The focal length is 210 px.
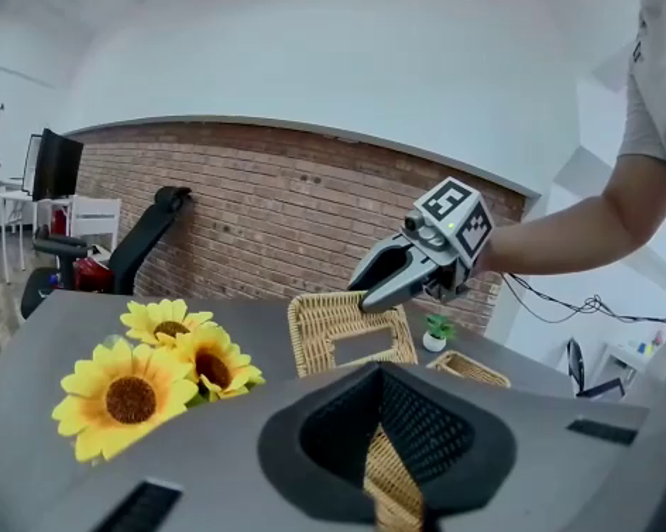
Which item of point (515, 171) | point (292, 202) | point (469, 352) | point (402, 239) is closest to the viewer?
point (402, 239)

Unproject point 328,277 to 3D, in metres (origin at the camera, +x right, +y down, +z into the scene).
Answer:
(-0.027, 0.059, 1.106)

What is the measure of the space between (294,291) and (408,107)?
1.06 metres

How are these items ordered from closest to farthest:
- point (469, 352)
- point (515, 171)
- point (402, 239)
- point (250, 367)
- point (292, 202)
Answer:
point (250, 367), point (402, 239), point (469, 352), point (515, 171), point (292, 202)

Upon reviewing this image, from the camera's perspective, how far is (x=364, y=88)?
30.91 inches

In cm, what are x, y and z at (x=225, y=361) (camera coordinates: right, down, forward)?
(-10.8, 9.3, 19.8)

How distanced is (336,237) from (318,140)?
1.683ft

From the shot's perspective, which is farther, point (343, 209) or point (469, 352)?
point (343, 209)

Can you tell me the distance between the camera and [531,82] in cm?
57.1

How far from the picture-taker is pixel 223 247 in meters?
1.21

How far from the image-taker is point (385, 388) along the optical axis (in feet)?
0.33

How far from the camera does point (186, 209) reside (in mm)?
1234

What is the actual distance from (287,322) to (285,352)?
0.423ft

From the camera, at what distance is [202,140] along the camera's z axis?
114.5 cm

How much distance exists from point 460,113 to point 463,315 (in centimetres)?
100.6

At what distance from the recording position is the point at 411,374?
0.09m

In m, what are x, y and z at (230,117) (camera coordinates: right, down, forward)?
(-0.568, -0.761, 0.965)

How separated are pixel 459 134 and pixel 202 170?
141.1cm

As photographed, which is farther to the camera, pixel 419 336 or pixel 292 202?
pixel 292 202

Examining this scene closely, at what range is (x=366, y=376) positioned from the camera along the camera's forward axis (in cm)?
9.8

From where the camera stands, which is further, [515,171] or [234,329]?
[515,171]

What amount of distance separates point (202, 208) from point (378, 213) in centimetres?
103.7

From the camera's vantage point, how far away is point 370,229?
1019 millimetres
